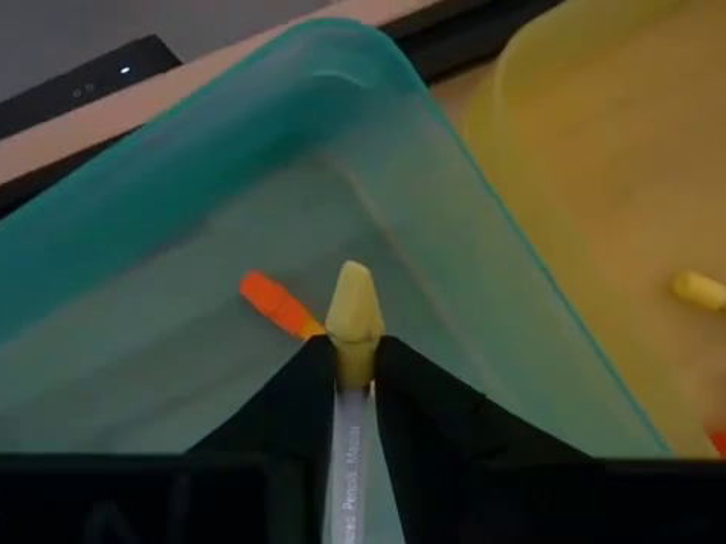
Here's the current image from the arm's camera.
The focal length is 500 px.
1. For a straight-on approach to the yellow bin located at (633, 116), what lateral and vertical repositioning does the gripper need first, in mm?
100 mm to the right, then 51 mm up
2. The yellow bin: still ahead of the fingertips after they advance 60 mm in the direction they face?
yes
